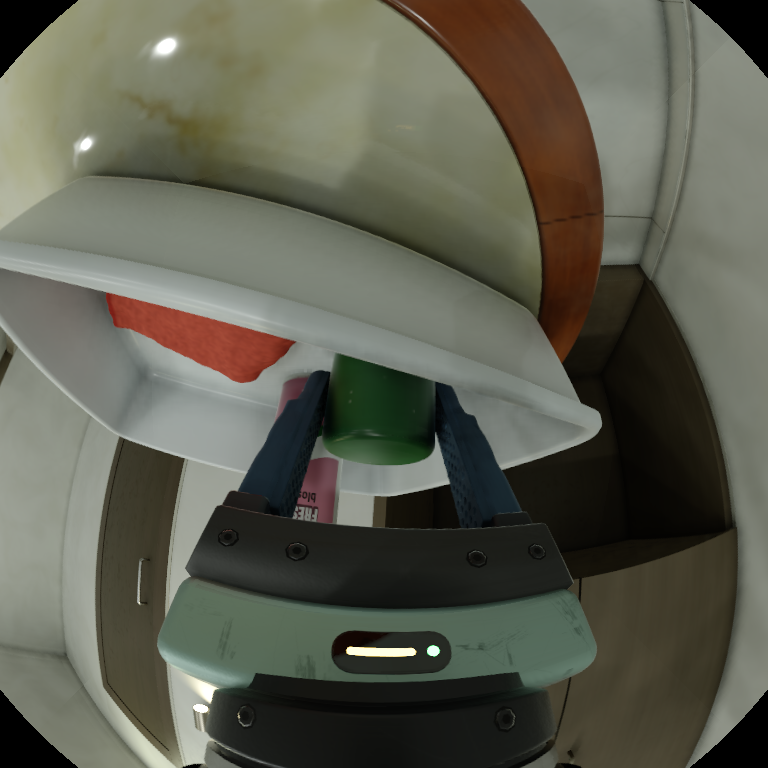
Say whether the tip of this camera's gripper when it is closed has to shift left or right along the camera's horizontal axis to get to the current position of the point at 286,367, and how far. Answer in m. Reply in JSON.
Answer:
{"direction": "left", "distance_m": 0.069}

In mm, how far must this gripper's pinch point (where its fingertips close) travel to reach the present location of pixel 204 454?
183

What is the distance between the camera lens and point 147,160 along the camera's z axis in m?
0.068

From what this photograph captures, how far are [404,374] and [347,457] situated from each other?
0.053 meters

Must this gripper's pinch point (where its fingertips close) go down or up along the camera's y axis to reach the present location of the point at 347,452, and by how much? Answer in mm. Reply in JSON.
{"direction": "down", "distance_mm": 30}

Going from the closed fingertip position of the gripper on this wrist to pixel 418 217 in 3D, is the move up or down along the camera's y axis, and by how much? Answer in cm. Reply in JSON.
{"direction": "up", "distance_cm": 6.9}

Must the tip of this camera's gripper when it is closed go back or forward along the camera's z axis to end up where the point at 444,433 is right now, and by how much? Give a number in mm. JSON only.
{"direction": "back", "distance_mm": 39}

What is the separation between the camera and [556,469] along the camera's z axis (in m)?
0.950

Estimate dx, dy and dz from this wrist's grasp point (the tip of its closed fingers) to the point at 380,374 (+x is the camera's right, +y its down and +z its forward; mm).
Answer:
(0, -7, -40)

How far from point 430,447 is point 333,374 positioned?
2.29 inches

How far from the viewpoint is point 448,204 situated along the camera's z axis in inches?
3.82

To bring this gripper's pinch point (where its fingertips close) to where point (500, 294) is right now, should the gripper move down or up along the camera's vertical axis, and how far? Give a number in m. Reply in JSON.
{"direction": "up", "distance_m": 0.045}

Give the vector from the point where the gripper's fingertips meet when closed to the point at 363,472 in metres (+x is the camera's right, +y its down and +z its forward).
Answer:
(-0.019, 0.086, 0.118)

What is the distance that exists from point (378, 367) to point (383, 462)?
0.177 feet

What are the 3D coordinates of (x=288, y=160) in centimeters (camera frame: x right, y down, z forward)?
(-3.5, -8.1, 8.2)

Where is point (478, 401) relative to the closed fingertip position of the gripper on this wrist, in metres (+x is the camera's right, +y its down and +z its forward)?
(0.062, 0.008, 0.013)

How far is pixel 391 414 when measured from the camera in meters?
0.120

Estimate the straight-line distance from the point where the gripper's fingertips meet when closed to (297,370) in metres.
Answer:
0.074

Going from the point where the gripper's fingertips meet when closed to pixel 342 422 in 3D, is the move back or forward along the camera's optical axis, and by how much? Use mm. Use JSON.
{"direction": "back", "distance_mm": 46}

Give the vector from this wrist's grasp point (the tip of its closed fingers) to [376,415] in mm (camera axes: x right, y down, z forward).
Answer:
(-1, 10, -49)
